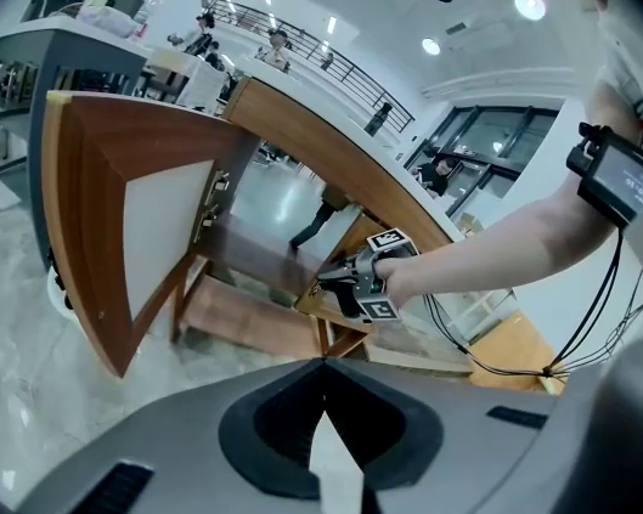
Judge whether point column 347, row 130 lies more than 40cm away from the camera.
no

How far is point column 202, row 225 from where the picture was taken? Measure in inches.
12.6in

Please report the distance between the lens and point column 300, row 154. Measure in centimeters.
26.0cm

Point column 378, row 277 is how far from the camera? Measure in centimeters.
28.2cm

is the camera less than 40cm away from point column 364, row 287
yes

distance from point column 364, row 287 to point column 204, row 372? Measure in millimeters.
609mm

